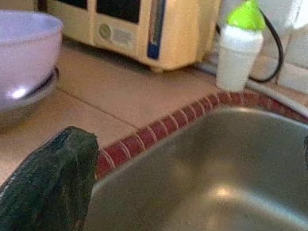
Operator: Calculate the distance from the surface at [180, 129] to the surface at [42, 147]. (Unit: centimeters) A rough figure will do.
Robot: 27 centimeters
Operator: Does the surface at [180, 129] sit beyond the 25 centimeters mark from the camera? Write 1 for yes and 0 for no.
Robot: 1
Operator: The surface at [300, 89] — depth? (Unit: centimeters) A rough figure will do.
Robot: 46 centimeters
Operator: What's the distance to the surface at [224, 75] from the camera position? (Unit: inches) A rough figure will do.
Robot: 16 inches
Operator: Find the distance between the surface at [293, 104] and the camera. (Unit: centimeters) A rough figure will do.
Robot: 40 centimeters
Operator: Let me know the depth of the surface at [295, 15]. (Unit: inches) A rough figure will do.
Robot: 17 inches
